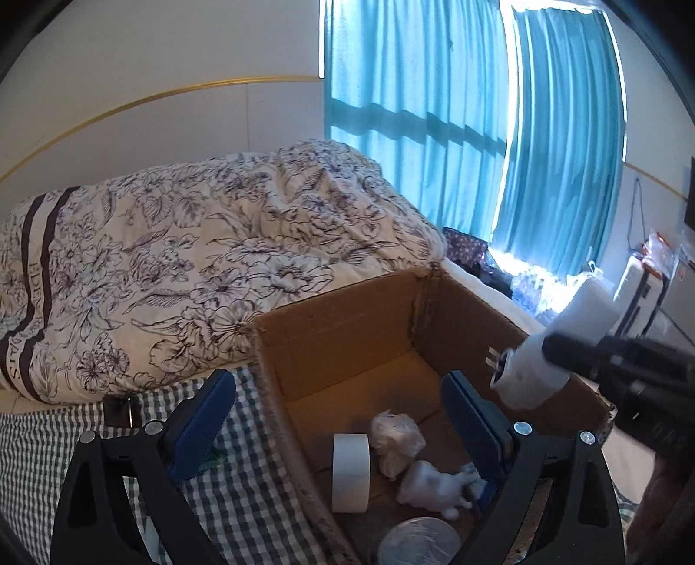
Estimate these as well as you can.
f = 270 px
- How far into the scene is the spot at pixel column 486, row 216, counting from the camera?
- 1848 millimeters
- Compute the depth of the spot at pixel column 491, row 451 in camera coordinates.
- 65 millimeters
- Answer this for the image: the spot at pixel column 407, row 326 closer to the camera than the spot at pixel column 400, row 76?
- yes
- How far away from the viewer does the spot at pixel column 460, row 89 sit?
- 1160 millimeters
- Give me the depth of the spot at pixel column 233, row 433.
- 291 millimeters
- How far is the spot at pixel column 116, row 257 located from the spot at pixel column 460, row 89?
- 1894 millimeters
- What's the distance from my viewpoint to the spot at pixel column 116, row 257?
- 450 millimeters
